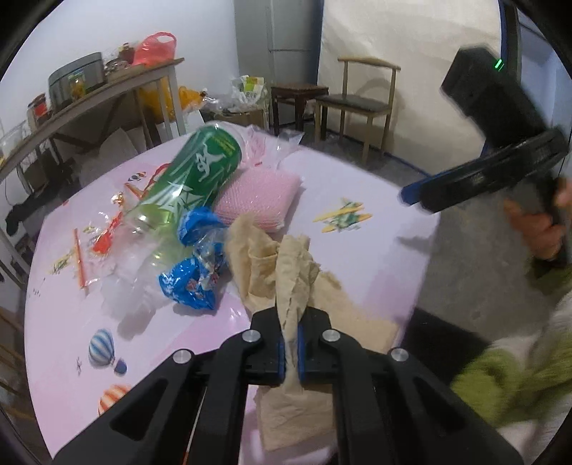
How far is the green bottle seen at 193,179 located from the pink sponge seen at 257,197?
About 2.7in.
Along the viewing direction, how far away is the blue wrapper seen at 193,278?
About 6.0in.
Tell me the distance from the camera to the pink worktop seen at 375,249.
About 7.6in.
What depth does the camera see the tan paper towel seen at 286,264 at?
About 4.8in.
Distance from the pink worktop seen at 375,249 to the tan paper towel seen at 286,264?
About 4.3in.
Can you estimate how far the blue wrapper seen at 193,278 is from the point at 275,331?
About 3.6in.
Say whether the green bottle seen at 193,179 is located less than 3in from the camera that shot this.
No.
Estimate the distance that separates the point at 296,125 and the point at 242,378.
About 59.4in.
